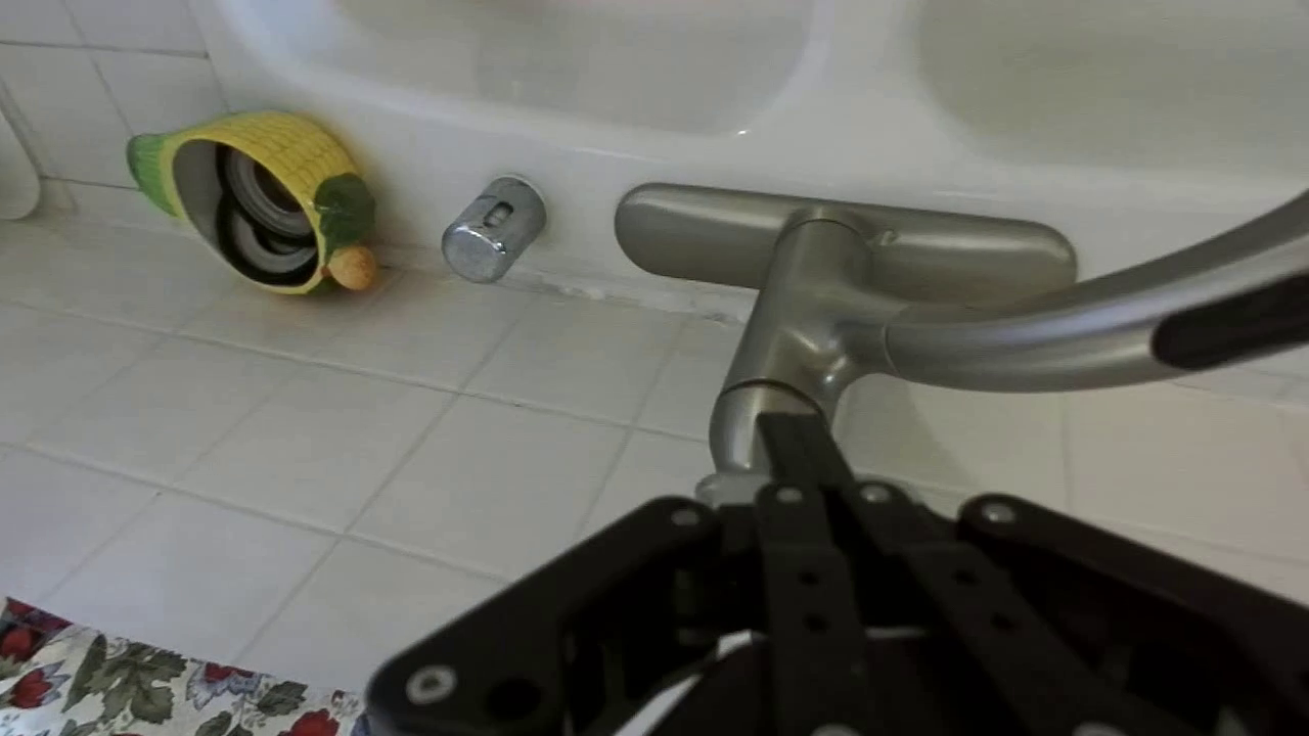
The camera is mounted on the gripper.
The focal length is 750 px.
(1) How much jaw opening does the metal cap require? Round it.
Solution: 4 cm
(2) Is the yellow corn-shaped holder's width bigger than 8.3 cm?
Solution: yes
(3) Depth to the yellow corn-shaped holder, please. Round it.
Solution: 45 cm
